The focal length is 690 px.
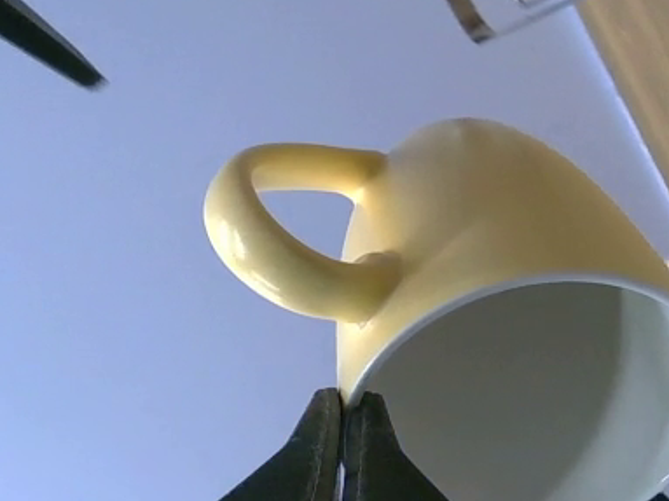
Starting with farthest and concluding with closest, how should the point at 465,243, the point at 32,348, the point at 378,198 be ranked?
the point at 32,348 > the point at 378,198 > the point at 465,243

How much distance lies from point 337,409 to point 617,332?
79 millimetres

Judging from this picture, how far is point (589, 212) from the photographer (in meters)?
0.135

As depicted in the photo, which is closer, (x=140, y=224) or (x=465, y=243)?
(x=465, y=243)

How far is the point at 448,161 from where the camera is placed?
158mm

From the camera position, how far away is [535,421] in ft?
0.563

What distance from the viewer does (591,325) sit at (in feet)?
0.551

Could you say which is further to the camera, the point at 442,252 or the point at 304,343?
the point at 304,343

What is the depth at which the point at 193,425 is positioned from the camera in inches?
25.68

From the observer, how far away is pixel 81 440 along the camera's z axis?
0.657 m

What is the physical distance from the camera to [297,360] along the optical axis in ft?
2.091

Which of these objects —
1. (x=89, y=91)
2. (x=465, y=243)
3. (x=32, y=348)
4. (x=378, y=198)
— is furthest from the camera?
(x=32, y=348)

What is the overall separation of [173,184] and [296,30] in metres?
0.166

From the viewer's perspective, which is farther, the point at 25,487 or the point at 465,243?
the point at 25,487

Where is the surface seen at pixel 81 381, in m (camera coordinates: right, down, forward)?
(-0.236, 0.123, 0.644)

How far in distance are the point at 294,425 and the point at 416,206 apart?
53.3cm

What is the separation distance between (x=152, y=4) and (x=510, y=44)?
29.6cm

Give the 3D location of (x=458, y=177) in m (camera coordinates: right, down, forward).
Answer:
(0.027, -0.016, 0.151)

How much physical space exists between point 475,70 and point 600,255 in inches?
19.43

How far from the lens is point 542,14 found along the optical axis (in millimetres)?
576

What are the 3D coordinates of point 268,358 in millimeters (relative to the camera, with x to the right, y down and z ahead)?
(-61, 101, 638)

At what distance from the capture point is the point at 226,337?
0.635 meters

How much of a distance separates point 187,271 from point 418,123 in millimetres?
242
